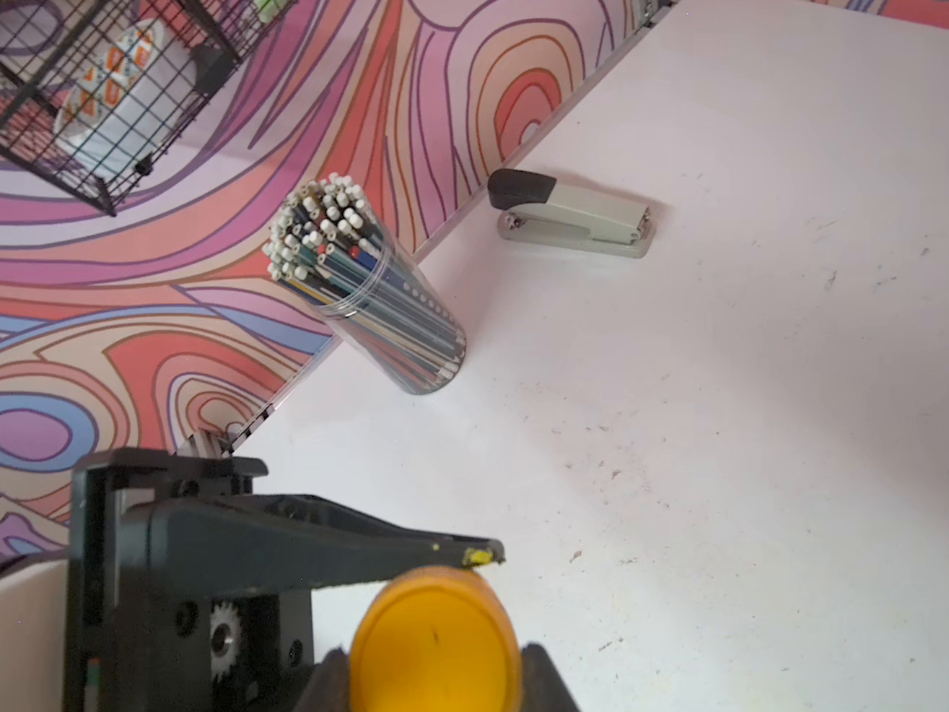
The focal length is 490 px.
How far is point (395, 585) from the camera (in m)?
0.09
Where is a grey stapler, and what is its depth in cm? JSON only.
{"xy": [566, 215], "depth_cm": 42.8}
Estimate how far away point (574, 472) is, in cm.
37.5
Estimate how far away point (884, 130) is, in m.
0.37
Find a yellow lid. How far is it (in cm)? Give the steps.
Location: (436, 655)
Edge pixels: (351, 675), (520, 672)
Size in the image = √((520 − 351)² + (675 − 672)²) = 169 px
Actual size ≈ 3.1 cm
Distance from the camera = focal length × actual size ÷ size in the image = 490 × 3.1 ÷ 169 = 9.0 cm
